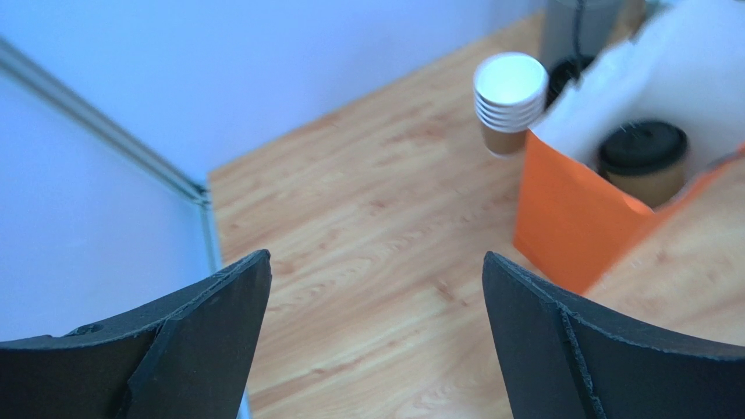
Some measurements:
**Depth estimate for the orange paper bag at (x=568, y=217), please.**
14.0 in

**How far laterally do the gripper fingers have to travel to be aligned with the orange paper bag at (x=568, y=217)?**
7.1 in to the right

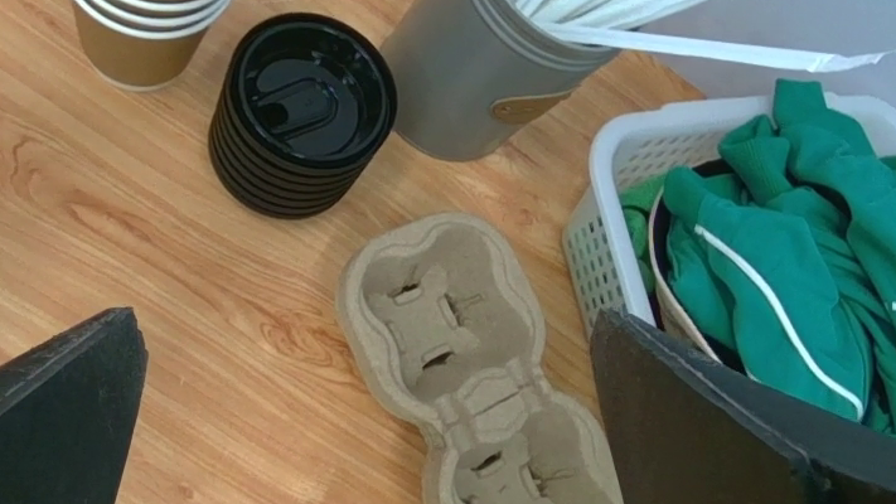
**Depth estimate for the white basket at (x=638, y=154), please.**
19.1 in

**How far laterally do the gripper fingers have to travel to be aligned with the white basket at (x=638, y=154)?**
6.2 in to the right

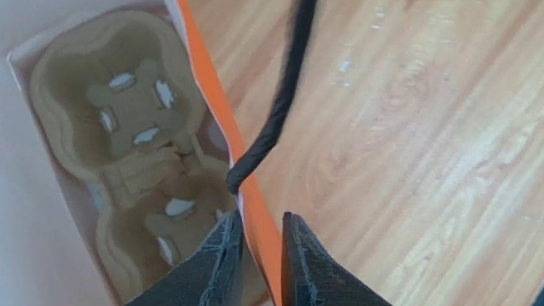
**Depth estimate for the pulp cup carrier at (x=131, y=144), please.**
14.1 in

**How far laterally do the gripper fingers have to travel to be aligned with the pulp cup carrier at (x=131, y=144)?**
3.5 in to the left

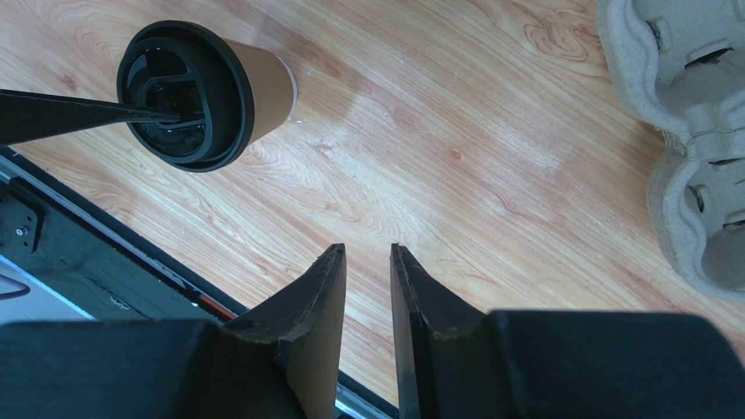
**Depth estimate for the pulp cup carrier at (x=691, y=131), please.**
7.9 in

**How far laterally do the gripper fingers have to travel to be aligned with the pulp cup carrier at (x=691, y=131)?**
6.9 in to the right

